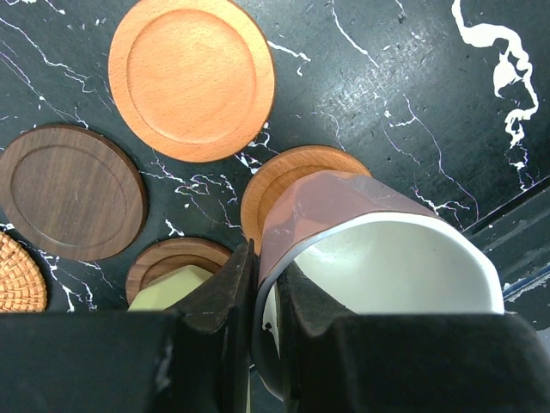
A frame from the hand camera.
Query: Does the spot at pixel column 263, row 33 fall at a range of less than 30 centimetres from the camera? Return a boolean.
Result: True
Query: Measure how far the spot at pixel column 180, row 226 and the spot at pixel column 506, row 237 are from each other. Measure in cm.
Result: ~22.9 centimetres
Query: How far back from the lens is the spot at pixel column 135, row 15 in cm?
Result: ~16.8 centimetres
Query: How far does the camera sit from the spot at pixel column 168, row 158 in cm?
Result: ~20.6 centimetres
Query: From the camera's point of view, which is nearer: the spot at pixel column 133, row 278 or the spot at pixel column 400, row 385?
Result: The spot at pixel column 400, row 385
Query: In the actual world, the spot at pixel column 133, row 278 is how far from the spot at pixel column 263, row 33 in cm?
Result: ~17.6 centimetres
